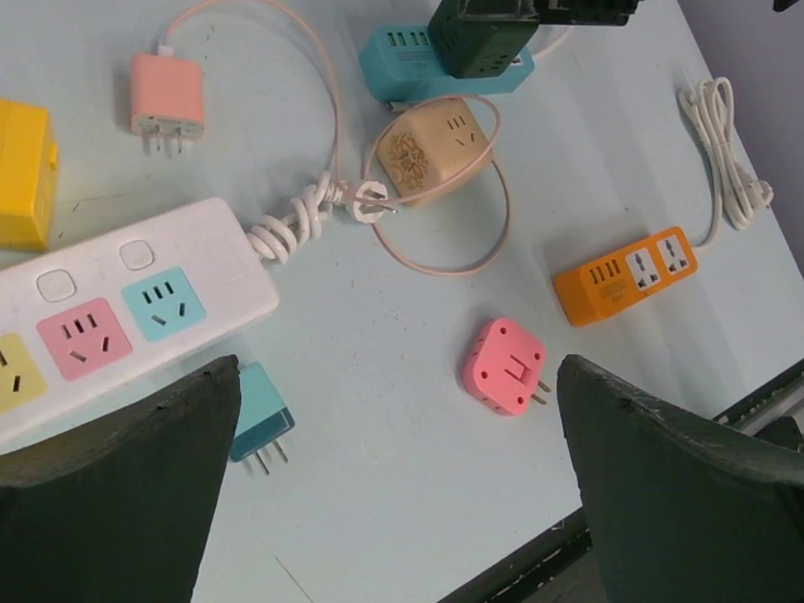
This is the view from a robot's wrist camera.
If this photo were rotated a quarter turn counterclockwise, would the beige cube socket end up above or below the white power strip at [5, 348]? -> above
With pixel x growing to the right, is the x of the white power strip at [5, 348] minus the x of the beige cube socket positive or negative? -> negative
